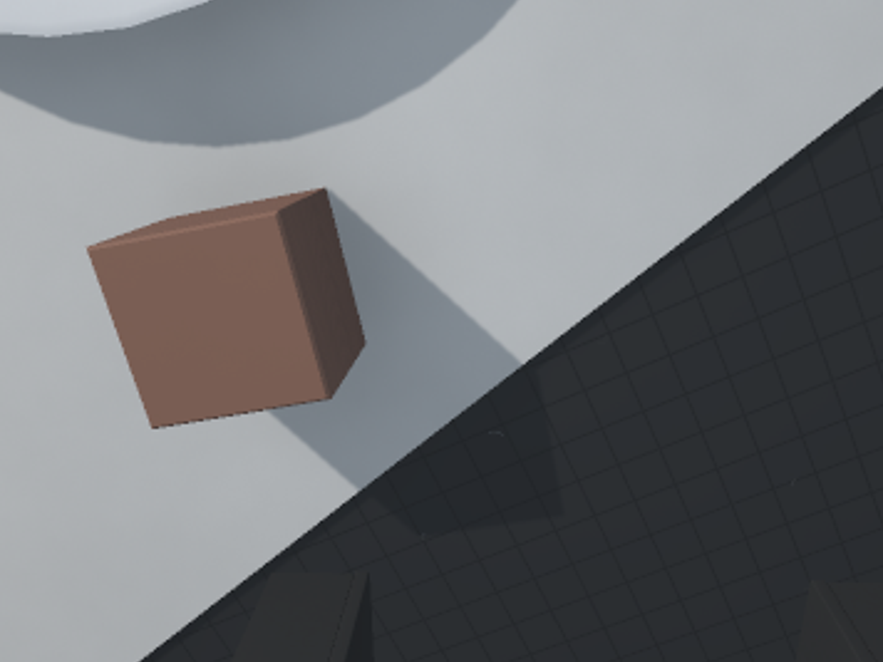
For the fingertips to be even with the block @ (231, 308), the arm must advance 7.7 centimeters.
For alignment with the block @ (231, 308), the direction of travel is left.
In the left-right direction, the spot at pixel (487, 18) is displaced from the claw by 1.7 centimeters left.
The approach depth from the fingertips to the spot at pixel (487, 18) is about 12.4 centimeters.
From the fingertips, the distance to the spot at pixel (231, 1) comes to 18.0 centimeters.
